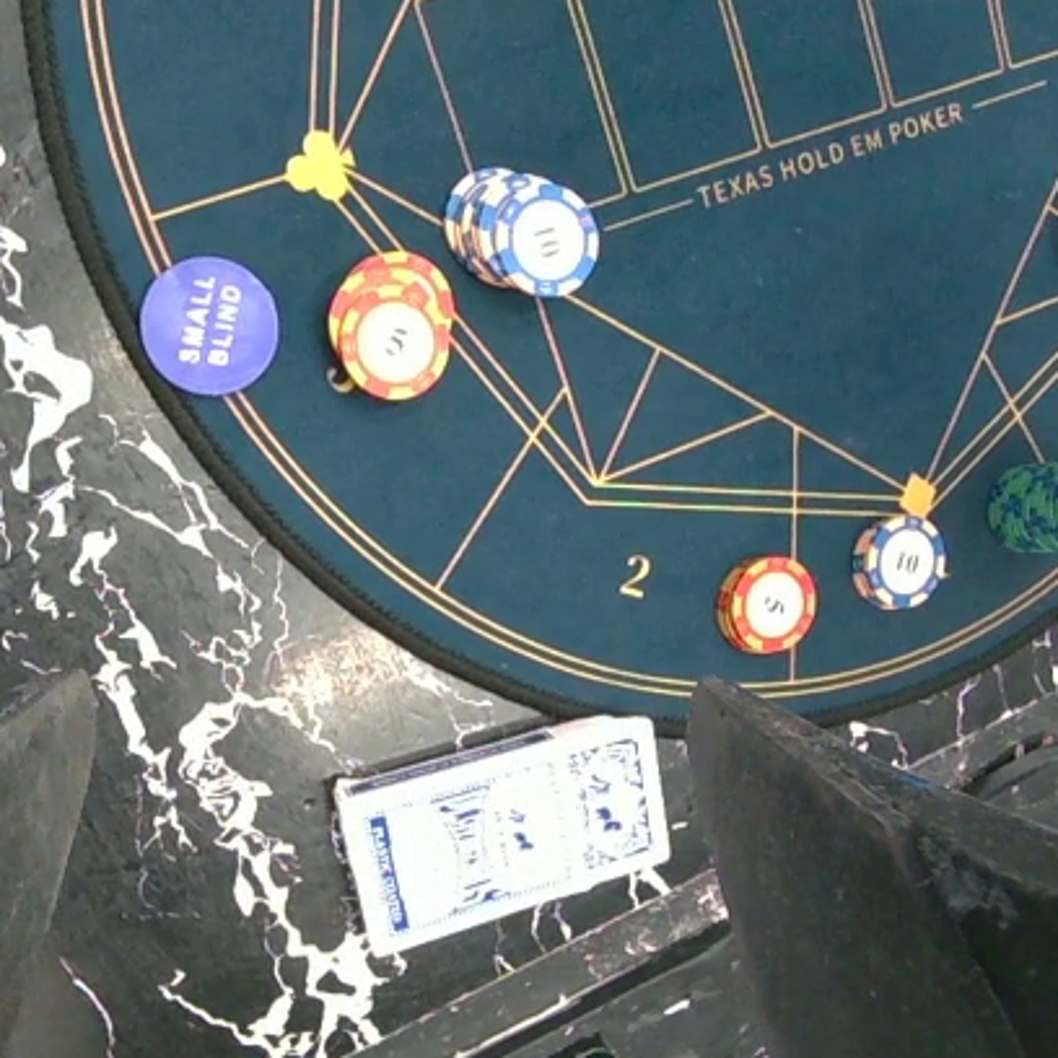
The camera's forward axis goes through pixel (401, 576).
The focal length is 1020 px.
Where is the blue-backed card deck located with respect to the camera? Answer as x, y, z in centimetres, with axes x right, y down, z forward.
[2.6, 10.1, 39.2]
